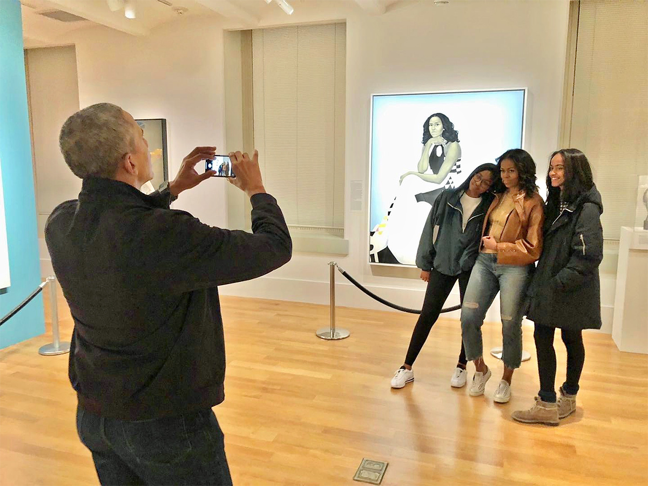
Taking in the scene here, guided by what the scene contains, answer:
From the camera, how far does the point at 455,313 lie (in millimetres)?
5543

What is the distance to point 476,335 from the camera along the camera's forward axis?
3.47 meters

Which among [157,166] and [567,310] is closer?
[567,310]

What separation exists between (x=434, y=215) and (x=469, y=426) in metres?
1.43

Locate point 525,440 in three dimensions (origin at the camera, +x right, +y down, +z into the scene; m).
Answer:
(1.19, 1.17, 3.05)

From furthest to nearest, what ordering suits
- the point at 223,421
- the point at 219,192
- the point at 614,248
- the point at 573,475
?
the point at 219,192, the point at 614,248, the point at 223,421, the point at 573,475

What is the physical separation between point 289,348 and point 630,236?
3.16 metres

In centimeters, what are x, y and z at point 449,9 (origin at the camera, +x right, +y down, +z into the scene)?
(128, -237, 522)

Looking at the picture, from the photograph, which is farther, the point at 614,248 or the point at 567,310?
the point at 614,248

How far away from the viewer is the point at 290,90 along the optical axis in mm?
6391

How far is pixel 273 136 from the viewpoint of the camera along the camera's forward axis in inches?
257

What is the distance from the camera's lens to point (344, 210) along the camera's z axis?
6.17 meters

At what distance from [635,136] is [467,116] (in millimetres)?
1619

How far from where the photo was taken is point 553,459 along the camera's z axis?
2.86m

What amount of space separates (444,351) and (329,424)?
1.66 m

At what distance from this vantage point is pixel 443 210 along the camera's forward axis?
364 centimetres

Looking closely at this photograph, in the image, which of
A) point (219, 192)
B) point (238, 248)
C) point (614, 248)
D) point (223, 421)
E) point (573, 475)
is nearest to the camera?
point (238, 248)

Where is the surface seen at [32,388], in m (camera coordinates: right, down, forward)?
(-2.18, 1.09, 3.85)

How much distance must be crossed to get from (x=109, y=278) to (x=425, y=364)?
11.3ft

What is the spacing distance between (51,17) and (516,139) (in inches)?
223

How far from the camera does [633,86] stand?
497 centimetres

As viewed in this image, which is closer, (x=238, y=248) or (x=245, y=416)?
(x=238, y=248)

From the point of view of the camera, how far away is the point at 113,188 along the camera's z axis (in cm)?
126
